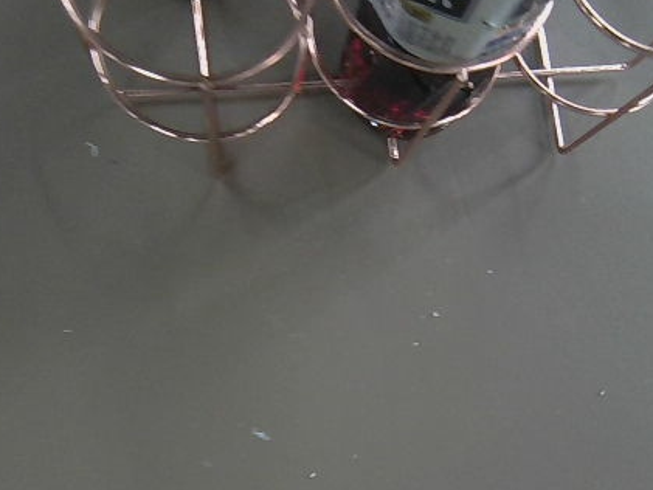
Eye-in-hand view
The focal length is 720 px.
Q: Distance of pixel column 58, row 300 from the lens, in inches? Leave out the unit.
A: 13.4
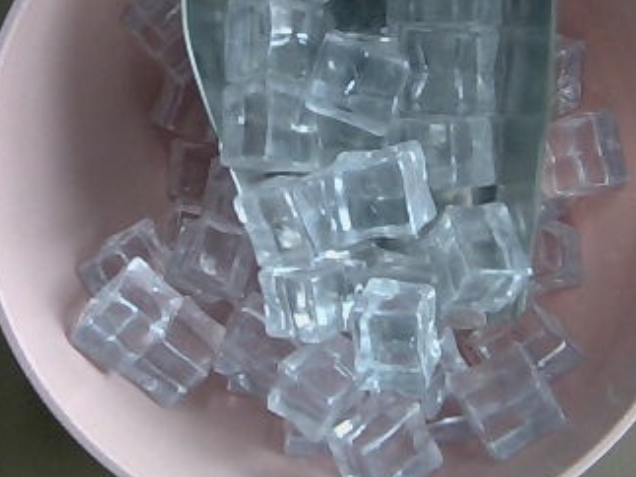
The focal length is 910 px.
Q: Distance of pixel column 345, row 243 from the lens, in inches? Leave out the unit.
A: 9.9
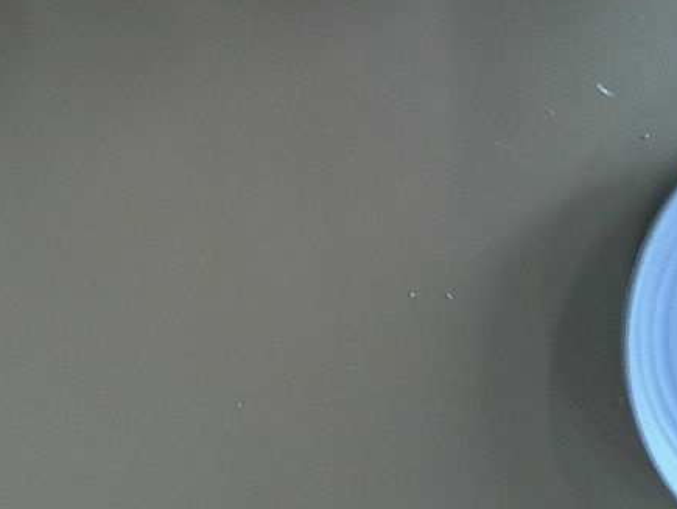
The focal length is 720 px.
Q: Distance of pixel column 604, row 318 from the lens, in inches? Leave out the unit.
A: 14.2
